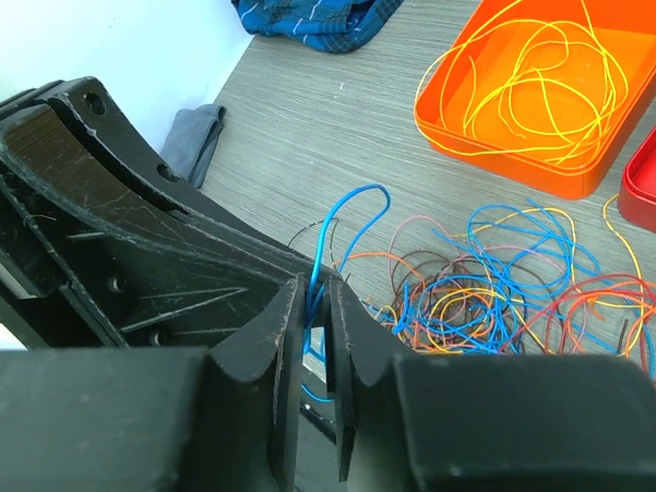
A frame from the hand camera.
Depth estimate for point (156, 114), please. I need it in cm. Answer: About 73.8 centimeters.
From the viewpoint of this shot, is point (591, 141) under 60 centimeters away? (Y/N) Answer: Y.
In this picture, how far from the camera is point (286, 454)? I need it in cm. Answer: Roughly 8.0 centimeters from the viewpoint.
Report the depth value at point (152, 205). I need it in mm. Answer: I'd say 142 millimeters.
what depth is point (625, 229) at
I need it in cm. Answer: Approximately 36.6 centimeters.
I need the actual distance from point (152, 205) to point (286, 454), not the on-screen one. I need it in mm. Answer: 96 millimeters
